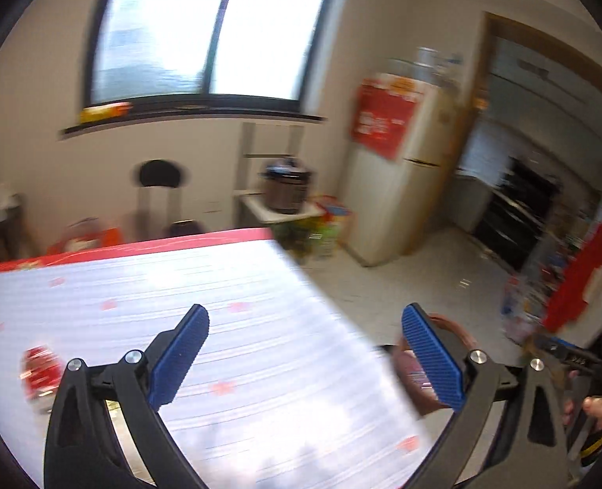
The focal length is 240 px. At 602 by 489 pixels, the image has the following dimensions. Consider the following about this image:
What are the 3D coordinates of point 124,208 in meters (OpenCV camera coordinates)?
(-0.971, -0.192, 1.064)

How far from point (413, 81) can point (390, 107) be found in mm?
246

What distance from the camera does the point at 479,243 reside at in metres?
2.56

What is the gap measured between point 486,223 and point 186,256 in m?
3.27

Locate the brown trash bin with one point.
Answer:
(459, 330)

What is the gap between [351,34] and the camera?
1138mm

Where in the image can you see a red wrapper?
[39, 371]

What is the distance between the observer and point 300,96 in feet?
4.74

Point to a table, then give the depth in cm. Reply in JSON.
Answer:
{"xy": [267, 302], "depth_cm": 45.0}

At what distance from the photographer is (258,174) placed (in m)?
1.50

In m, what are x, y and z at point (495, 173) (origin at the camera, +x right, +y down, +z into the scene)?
(2.769, -1.001, 2.510)

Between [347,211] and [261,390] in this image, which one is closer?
[261,390]

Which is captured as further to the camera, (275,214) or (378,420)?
(275,214)

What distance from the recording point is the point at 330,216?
5.619 ft

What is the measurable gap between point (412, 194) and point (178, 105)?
1560 millimetres

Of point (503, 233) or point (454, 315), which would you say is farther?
point (503, 233)

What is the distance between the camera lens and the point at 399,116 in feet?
4.11

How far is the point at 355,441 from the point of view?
255 mm

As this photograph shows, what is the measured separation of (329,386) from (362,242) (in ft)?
4.92

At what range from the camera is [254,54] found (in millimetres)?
1096
